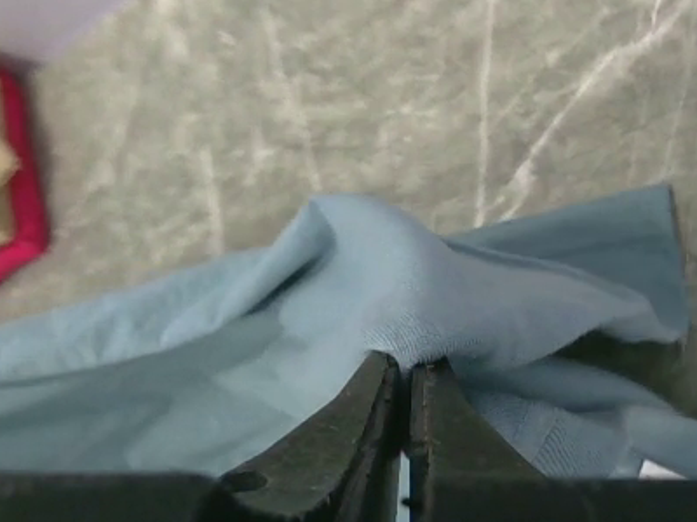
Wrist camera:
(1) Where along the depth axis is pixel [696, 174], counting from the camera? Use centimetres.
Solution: Maybe 30.7 cm.
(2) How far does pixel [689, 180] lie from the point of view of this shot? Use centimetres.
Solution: The depth is 30.9 cm.
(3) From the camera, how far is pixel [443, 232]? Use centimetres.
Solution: 40.4 cm, roughly.
